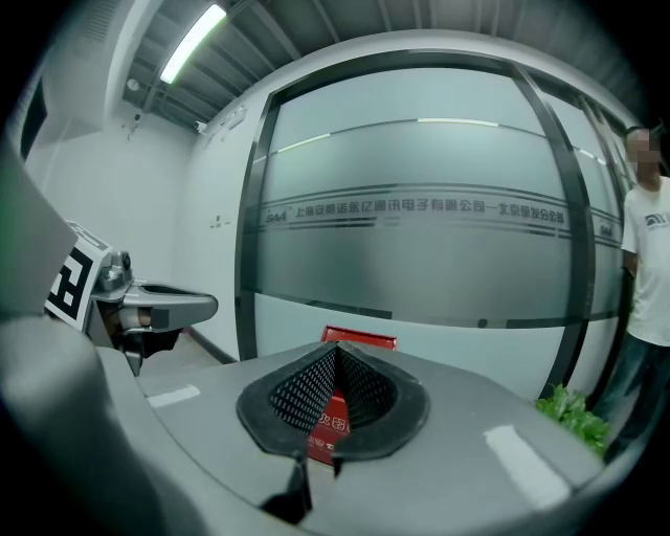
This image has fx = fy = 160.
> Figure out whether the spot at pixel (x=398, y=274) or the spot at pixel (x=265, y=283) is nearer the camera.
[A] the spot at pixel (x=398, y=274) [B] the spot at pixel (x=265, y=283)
A
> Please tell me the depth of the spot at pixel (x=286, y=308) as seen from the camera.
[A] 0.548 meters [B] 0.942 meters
B
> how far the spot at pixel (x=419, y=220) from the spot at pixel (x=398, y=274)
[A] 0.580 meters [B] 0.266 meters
B
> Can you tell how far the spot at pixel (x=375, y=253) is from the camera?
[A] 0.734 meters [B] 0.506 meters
A
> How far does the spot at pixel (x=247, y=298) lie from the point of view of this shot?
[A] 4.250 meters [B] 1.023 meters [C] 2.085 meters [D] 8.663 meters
B
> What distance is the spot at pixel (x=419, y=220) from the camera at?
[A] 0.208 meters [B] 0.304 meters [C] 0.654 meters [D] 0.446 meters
C
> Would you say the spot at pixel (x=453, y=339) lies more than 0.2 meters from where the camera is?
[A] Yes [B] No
A
